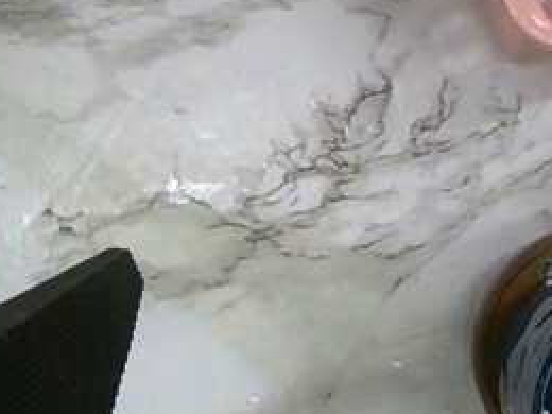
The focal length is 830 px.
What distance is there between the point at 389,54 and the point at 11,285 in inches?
7.02

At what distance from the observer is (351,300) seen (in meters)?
0.34

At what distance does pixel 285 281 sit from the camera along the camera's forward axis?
34.6 centimetres

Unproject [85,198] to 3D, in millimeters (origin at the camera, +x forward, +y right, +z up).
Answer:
(353, -75, 4)

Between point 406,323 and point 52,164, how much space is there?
0.516ft

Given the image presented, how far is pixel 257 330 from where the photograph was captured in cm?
34.7

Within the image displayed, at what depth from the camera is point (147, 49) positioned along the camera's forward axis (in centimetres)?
35.2

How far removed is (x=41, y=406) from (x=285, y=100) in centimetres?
23.9

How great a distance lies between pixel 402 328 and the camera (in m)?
0.34

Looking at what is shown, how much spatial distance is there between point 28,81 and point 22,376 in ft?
0.85

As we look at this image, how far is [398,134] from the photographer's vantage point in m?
0.34

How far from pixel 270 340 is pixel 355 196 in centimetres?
6.8

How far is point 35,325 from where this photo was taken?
119 millimetres

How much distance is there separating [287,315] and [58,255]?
3.72 inches

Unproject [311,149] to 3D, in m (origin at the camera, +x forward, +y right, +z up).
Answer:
(0.346, 0.015, 0.024)

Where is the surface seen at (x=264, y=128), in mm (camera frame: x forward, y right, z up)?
(347, -4, 32)

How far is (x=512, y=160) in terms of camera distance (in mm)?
339

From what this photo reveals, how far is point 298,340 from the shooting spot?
1.135 feet
